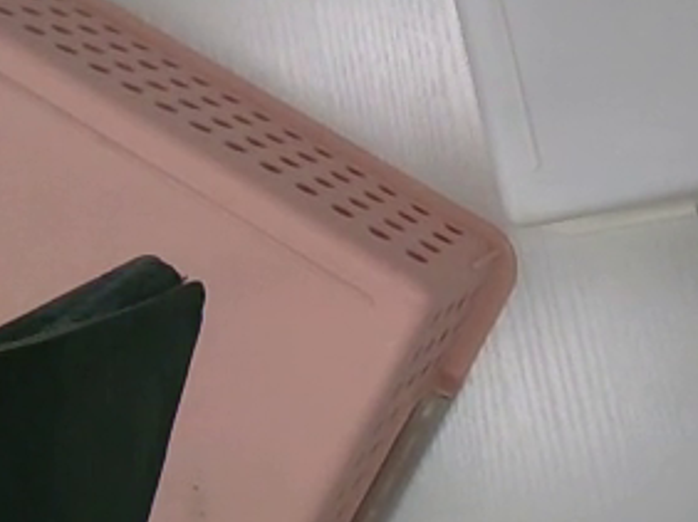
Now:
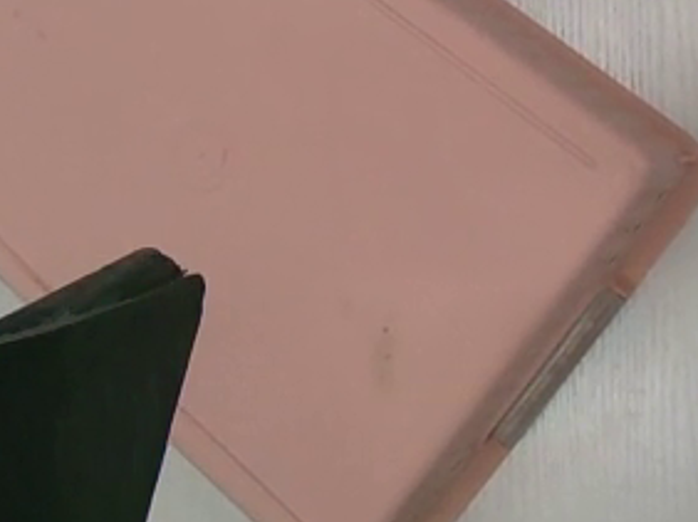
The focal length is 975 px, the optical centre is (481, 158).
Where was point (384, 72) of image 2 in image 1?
[156, 230]
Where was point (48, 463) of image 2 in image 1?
on the gripper
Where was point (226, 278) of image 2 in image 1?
hidden
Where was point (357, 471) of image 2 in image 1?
out of view
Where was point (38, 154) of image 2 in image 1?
out of view
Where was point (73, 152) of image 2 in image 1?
out of view
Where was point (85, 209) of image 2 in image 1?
out of view
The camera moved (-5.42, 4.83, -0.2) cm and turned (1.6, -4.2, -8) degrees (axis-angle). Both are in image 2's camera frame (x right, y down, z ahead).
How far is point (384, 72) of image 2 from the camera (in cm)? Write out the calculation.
In image 1: (156, 230)
Lens distortion: small
With the camera's turn undone = (156, 230) rotated by (-1.6, 4.2, 8) degrees = (224, 215)
Shift in x = 224 - 384 = -160 px
Pixels from centre = 224 - 481 = -257 px
Depth = (focal length × move right - pixels from centre × move ahead) / shift = (975 × (-5.42) - (-257) × (-0.2)) / (-160) = (-5284.5 - 51.4) / (-160) = -5335.9 / (-160) = 33.3 cm
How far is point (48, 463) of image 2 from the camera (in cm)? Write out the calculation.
In image 1: it moves with the camera, so can't triangulate
Estimated depth ≈ 9.9 cm
